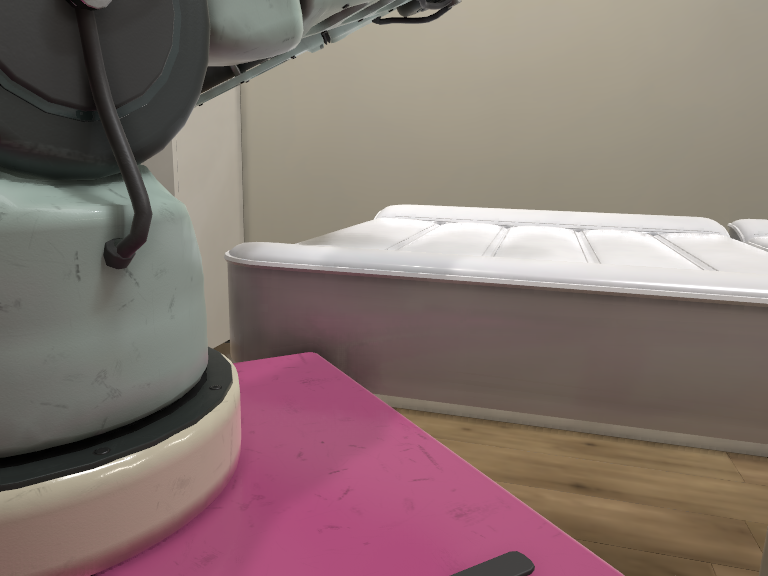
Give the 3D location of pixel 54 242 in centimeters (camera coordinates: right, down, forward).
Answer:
(-10.8, -1.5, 19.2)

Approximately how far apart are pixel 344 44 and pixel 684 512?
1.497 m

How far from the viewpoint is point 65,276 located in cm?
19.6

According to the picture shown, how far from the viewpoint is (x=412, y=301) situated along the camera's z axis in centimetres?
44.7

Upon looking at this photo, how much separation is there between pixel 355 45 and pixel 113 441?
5.400 ft

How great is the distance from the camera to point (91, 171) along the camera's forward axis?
0.215 meters

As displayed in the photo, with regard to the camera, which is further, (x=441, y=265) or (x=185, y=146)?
(x=185, y=146)

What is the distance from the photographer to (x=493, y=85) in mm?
1602

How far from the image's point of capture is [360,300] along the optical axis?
45.8 centimetres

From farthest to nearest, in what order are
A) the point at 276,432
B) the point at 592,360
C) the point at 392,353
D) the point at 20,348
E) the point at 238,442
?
the point at 392,353
the point at 592,360
the point at 276,432
the point at 238,442
the point at 20,348

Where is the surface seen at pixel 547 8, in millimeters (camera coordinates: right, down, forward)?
(428, -732, 1529)

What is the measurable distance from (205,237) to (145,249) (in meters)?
1.515

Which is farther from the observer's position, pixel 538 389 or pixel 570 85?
pixel 570 85

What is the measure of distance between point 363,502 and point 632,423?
257 mm

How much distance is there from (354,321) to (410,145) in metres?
1.311

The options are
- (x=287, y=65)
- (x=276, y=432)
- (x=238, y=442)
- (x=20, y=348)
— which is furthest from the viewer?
(x=287, y=65)

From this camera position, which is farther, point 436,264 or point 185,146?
point 185,146

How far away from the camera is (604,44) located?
1.511m

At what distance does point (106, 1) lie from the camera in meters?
0.197

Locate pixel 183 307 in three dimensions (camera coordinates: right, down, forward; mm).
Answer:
(-84, 8, 245)

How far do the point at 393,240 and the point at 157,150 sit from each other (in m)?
0.475

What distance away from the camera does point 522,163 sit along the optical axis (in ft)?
5.322

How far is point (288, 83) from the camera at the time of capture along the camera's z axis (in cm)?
175.3
